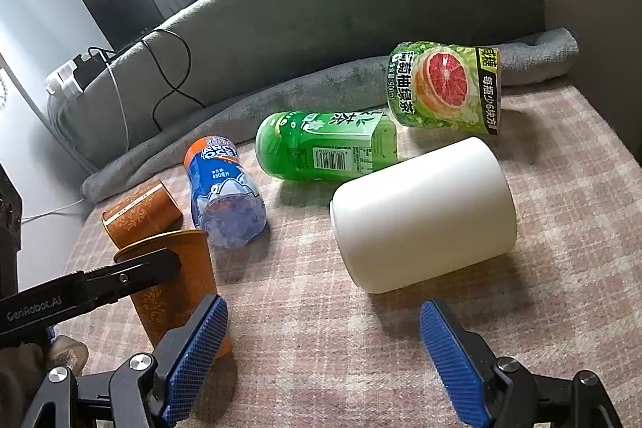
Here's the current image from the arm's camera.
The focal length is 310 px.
* **width across the white cup:** 7 centimetres
* **depth to the white cup:** 15 centimetres
